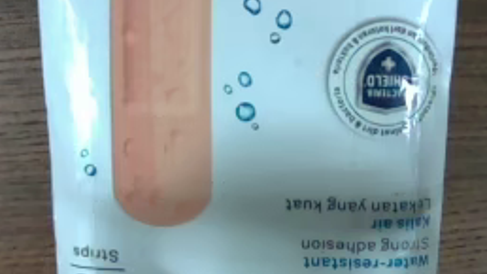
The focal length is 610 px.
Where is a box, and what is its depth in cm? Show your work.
Location: (246, 161)
Edge pixels: (51, 183), (442, 183)
Span in pixels = 442 − 51 = 391 px
True span ≈ 7.8 cm
Depth = focal length × true span ÷ span in pixels = 610 × 7.8 ÷ 391 = 12.2 cm
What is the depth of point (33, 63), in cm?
15.7
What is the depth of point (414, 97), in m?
0.117
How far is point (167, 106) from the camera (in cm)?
11.7
